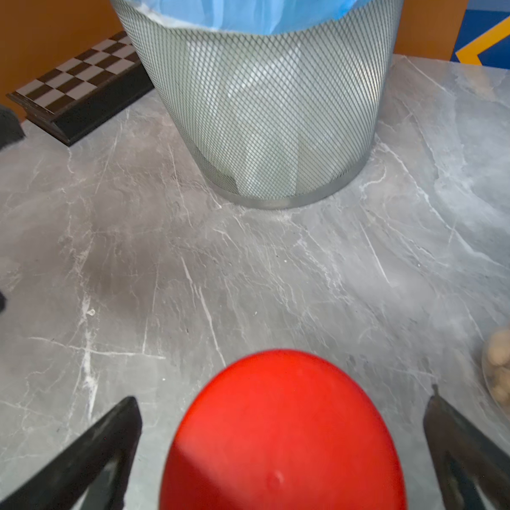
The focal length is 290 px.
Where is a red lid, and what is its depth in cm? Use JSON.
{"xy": [283, 440], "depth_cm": 7.9}
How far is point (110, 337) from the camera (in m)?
0.248
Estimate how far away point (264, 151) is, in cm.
24.7
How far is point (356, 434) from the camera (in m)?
0.079
